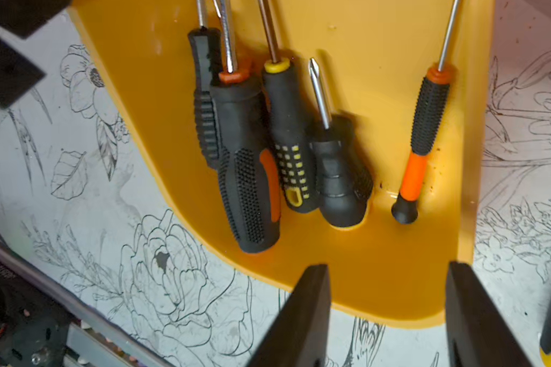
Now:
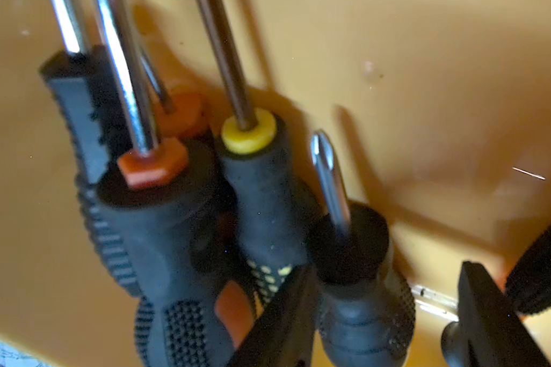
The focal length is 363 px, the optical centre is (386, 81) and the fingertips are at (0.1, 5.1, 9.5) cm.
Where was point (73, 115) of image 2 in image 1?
[199, 55]
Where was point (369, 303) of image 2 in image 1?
[341, 161]
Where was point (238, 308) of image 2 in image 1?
[270, 163]
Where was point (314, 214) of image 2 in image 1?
[310, 119]
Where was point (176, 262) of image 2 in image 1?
[242, 123]
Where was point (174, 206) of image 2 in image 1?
[243, 89]
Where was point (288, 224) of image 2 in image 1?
[296, 119]
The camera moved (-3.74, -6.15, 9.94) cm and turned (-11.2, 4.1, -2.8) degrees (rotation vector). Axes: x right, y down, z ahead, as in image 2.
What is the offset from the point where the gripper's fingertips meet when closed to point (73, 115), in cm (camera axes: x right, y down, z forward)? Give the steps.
Match in image 1: (199, 55)
Lens distortion: small
Without the rotation = (199, 55) rotated by (11.2, -4.1, 2.8) degrees = (160, -32)
Disparity in y = -32 - 115 = -147 px
Pixels from centre = -32 - 81 = -113 px
Depth = (focal length * move down - pixels from centre * move ahead) / disparity = (363 * (-6.15) - (-113) * 9.94) / (-147) = (-2232.45 - (-1123.22)) / (-147) = -1109.23 / (-147) = 7.5 cm
Right of the camera = (x - centre x) * depth / focal length = (73 - 386) * 7.5 / 363 = -6.5 cm
Down from the camera = (y - centre y) * depth / focal length = (115 - 81) * 7.5 / 363 = 0.7 cm
Offset = (right, down, depth) - fingertips = (-6.5, 0.7, 7.5) - (0.1, 5.1, 9.5) = (-6.6, -4.4, -2.0) cm
Between the fingers? no
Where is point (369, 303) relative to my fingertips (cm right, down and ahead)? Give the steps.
Match in image 1: (341, 161)
Lens distortion: small
Without the rotation = (341, 161) rotated by (11.2, -4.1, 2.8) degrees = (314, 86)
Disparity in y = 86 - 303 = -217 px
Pixels from centre = 86 - 81 = 5 px
Depth = (focal length * move down - pixels from centre * move ahead) / disparity = (363 * (-6.15) - 5 * 9.94) / (-217) = (-2232.45 - 49.7) / (-217) = -2282.15 / (-217) = 10.5 cm
Right of the camera ~ -0.5 cm
Down from the camera ~ 6.0 cm
Offset = (right, down, depth) - fingertips = (-0.5, 6.0, 10.5) - (0.1, 5.1, 9.5) = (-0.6, 0.9, 1.0) cm
Between the fingers? maybe
